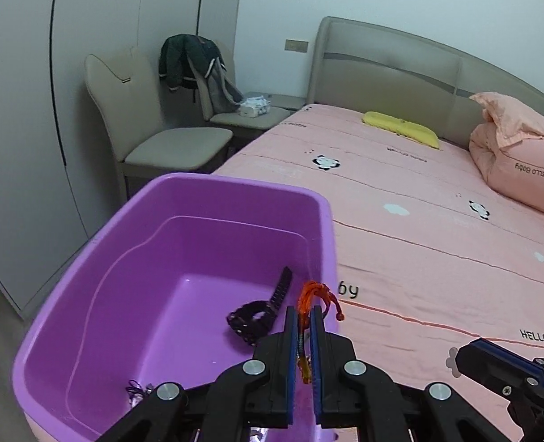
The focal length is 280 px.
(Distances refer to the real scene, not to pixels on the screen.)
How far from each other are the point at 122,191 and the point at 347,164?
941mm

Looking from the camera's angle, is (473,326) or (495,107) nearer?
(473,326)

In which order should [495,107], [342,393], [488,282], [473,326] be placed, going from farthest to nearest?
[495,107]
[488,282]
[473,326]
[342,393]

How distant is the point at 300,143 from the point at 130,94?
761 millimetres

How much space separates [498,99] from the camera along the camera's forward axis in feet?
2.800

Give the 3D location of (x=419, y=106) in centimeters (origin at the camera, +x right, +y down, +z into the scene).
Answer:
(89.0, -74.3, 143.0)

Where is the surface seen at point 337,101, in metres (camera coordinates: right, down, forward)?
(0.404, -0.789, 1.644)

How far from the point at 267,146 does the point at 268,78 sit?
1.247 metres

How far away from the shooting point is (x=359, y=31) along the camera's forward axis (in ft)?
4.544

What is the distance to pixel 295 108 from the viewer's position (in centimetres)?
160.5

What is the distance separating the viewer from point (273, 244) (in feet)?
1.336

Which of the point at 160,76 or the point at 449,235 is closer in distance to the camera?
the point at 449,235

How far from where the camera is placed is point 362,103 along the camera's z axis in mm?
1572

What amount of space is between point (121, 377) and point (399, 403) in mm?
339

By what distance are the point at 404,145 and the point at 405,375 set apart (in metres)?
1.204

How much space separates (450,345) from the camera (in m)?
0.358

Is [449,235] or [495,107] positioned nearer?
[449,235]

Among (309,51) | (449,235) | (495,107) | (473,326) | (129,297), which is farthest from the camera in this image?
(309,51)

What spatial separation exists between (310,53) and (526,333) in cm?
199.5

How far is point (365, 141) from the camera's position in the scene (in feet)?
3.846

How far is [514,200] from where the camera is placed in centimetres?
93.0

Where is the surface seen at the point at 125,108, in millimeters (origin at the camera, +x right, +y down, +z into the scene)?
(-609, -467, 949)

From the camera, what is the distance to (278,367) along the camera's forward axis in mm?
78
